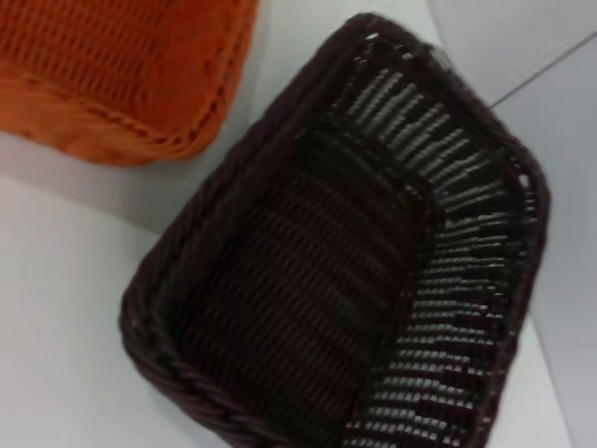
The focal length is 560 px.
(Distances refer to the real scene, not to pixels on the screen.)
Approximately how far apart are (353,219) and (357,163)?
1.97 inches

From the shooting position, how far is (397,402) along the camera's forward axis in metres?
0.357

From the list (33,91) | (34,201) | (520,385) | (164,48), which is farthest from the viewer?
(520,385)

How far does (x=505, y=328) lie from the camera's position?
0.349 metres

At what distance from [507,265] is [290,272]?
14.7cm

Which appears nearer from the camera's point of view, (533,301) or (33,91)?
(33,91)

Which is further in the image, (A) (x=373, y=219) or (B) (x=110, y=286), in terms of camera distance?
(A) (x=373, y=219)

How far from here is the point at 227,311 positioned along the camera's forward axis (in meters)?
0.357

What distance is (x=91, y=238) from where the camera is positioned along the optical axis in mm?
338

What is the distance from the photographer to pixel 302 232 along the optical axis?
15.79 inches

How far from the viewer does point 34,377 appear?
0.299 m

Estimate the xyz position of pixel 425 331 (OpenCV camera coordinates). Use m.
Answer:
(0.082, 0.073, 0.386)

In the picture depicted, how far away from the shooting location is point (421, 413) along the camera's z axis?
340 millimetres

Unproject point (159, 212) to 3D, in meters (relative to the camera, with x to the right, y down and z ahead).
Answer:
(-0.093, -0.008, 0.364)

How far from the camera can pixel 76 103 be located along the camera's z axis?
0.258 m

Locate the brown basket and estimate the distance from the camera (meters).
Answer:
(345,260), 0.411 meters

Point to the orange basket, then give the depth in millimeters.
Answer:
(130,75), 373 millimeters

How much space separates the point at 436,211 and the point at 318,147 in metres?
0.114

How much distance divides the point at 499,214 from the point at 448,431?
0.173 meters
